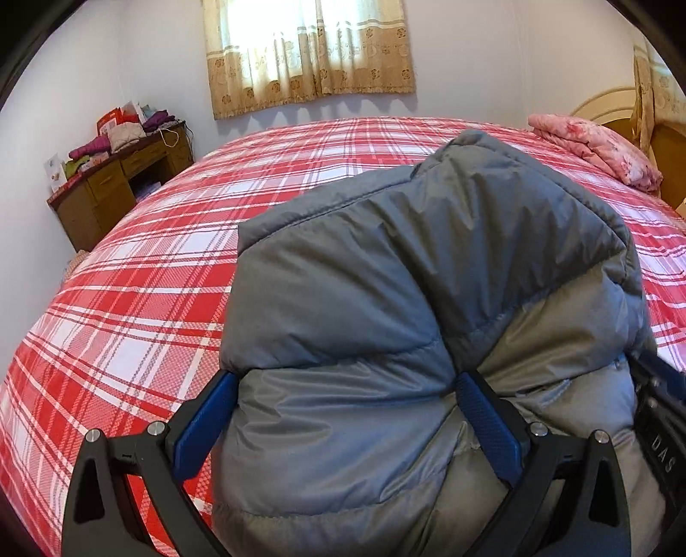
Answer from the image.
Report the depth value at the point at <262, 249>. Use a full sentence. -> The camera is separated from the point at <262, 249> by 9.8 centimetres.
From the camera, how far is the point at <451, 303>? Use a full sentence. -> In camera coordinates, the point at <451, 303> has a depth of 9.1 centimetres.
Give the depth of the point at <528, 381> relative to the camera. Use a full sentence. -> Looking through the camera, the point at <528, 381> is about 8.3 centimetres away.
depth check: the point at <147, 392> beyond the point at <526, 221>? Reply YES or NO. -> YES
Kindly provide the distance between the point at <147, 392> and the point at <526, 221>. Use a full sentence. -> A straight line from the point at <147, 392> to the point at <526, 221> would be 24.6 centimetres long.
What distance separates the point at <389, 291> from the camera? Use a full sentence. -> Measured from the camera, the point at <389, 291> is 9.0 centimetres away.
